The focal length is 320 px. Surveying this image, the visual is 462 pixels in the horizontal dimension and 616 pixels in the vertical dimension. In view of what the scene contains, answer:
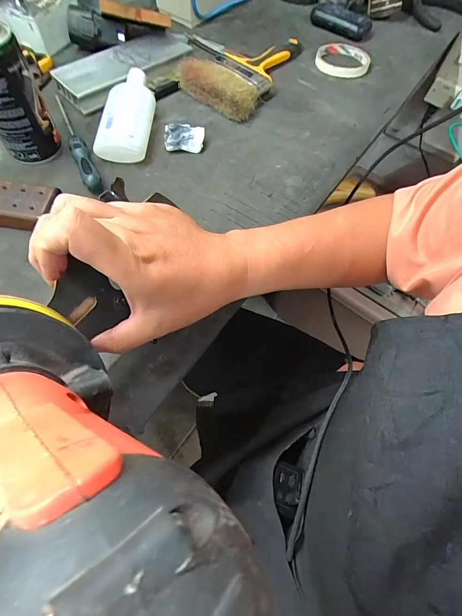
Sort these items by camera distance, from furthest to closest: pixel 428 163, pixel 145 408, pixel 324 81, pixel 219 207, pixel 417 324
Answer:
pixel 428 163
pixel 324 81
pixel 219 207
pixel 145 408
pixel 417 324

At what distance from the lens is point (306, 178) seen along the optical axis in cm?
41.2

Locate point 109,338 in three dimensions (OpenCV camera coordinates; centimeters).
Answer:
(-9.4, 2.3, 24.8)

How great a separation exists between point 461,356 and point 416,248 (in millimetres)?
162

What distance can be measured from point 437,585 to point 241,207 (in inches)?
13.93

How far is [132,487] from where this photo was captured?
0.218 feet

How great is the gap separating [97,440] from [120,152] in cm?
40.4

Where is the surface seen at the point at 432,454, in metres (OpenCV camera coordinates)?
(0.118, 0.086, 0.188)

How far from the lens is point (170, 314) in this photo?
248 mm

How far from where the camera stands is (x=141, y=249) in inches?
8.74

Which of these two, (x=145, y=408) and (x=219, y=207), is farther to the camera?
(x=219, y=207)

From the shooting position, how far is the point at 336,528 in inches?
9.55

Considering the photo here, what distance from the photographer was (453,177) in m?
0.30

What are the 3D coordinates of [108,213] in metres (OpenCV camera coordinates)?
(-0.089, -0.069, 0.232)

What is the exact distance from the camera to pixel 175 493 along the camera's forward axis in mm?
69

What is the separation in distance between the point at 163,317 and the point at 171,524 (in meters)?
0.19

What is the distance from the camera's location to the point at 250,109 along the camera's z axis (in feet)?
1.48

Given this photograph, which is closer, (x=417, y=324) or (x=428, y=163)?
(x=417, y=324)

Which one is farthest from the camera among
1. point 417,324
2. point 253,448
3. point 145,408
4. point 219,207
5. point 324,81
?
point 324,81

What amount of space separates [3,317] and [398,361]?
23.7 centimetres

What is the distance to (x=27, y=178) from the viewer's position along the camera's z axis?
0.40 meters

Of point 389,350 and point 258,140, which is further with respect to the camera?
point 258,140

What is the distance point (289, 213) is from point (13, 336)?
1.041 feet
